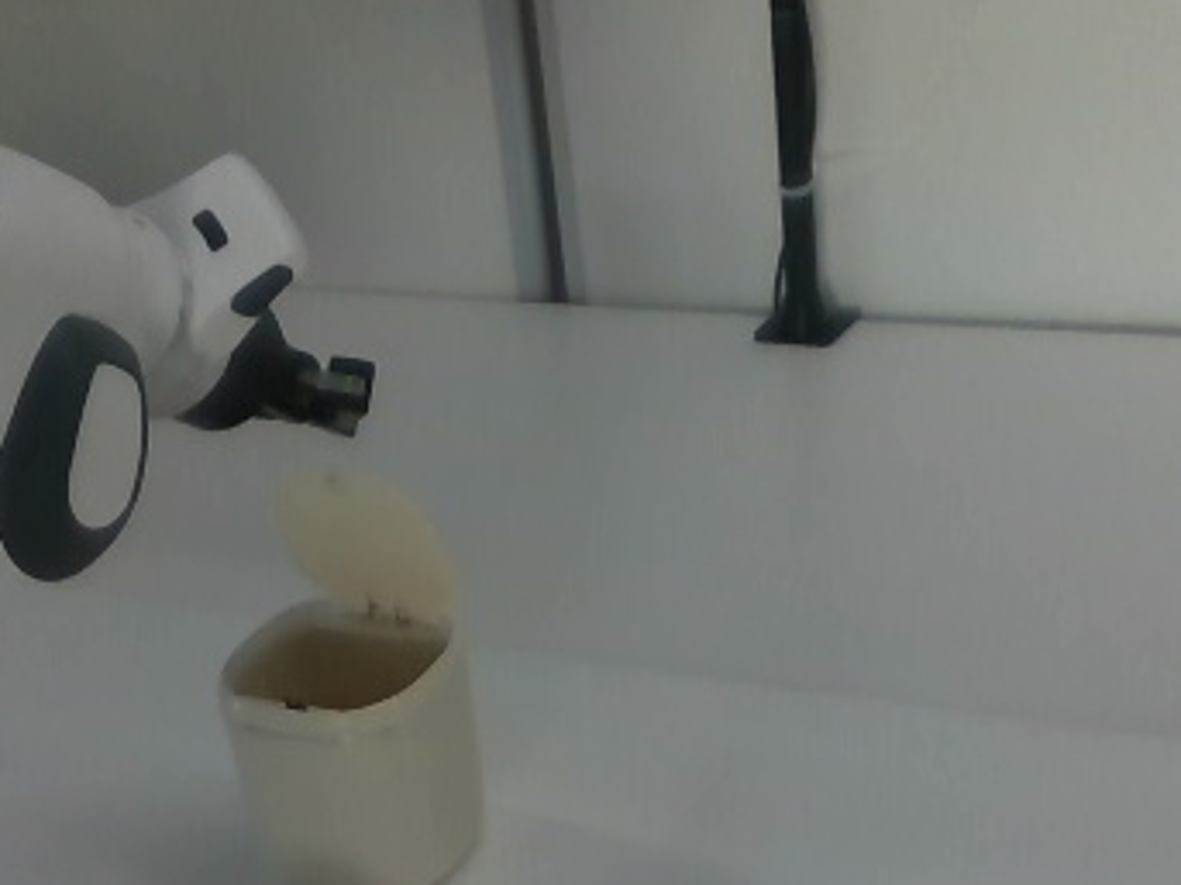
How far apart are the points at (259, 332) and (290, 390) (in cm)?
4.3
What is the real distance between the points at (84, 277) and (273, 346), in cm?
16.1
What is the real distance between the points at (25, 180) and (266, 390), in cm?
20.3
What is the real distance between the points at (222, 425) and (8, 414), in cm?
19.3
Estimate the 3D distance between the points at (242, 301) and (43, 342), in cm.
12.5
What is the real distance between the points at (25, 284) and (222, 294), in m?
0.12
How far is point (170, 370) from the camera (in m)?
0.97
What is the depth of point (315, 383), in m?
1.07
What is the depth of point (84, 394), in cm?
87.8
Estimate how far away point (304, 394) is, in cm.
106.6
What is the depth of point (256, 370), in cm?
102.7
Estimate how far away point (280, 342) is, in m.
1.04
